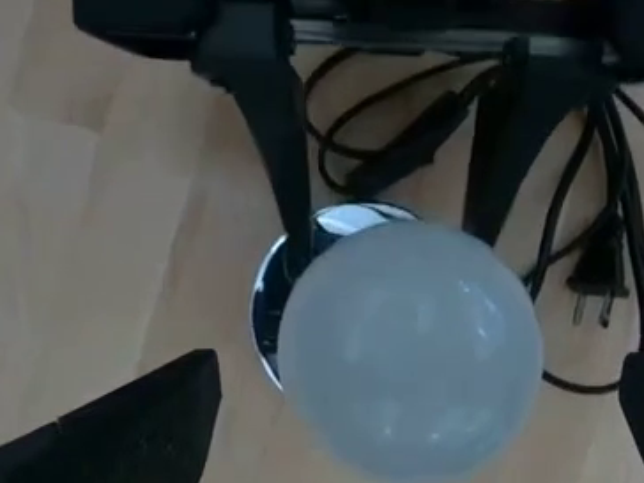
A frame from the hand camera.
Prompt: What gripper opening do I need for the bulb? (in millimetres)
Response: approximately 56 millimetres

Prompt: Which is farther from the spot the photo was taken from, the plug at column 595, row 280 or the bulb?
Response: the plug

